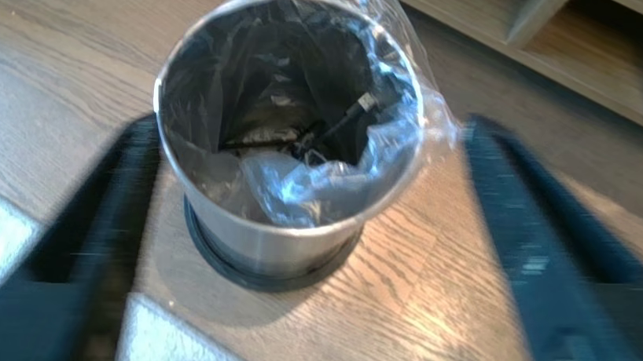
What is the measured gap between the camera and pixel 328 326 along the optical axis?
2.017ft

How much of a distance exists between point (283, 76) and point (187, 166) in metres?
0.19

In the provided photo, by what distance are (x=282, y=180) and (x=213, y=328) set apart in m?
0.32

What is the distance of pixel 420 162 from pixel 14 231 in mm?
503

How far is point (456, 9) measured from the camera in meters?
0.62

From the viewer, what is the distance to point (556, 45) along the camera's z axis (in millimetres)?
618

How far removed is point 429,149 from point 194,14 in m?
0.49

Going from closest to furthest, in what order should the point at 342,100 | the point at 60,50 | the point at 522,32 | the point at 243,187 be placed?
the point at 243,187, the point at 342,100, the point at 522,32, the point at 60,50

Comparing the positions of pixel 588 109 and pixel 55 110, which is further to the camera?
pixel 588 109

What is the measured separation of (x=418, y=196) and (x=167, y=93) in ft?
1.33

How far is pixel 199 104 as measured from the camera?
0.41 metres

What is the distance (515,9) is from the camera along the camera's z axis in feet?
2.04

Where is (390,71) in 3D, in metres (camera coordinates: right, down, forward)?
(0.049, -0.080, 0.379)

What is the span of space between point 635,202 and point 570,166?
0.09m

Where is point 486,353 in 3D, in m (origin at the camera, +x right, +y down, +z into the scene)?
(0.190, 0.203, 0.633)

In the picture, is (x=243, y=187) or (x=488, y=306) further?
(x=488, y=306)

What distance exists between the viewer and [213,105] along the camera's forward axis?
442 millimetres

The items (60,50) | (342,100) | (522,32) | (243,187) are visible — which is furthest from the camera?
(60,50)

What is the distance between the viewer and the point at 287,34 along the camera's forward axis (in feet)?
1.37

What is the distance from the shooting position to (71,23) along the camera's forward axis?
2.265 ft

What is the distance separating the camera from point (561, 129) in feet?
2.42

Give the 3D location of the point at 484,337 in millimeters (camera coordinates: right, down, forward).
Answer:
(190, 186, 638)
